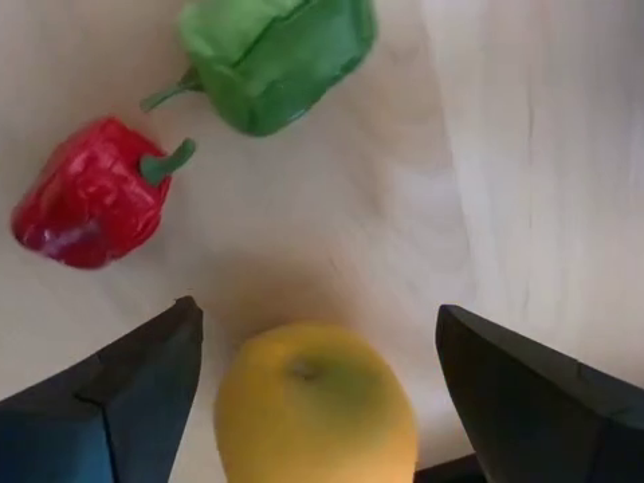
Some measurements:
- Given the red pepper at (94, 195) and the yellow lemon at (315, 411), return the one farther from the camera.
- The yellow lemon.
- So how far away from us is the pale wooden desk at (552, 175) in this picture? (in cm) Roughly is fine. Say it as you would aloud.
- Twelve centimetres.
- 11 centimetres: is the green pepper at (277, 48) farther than that from the camera?
- Nope.
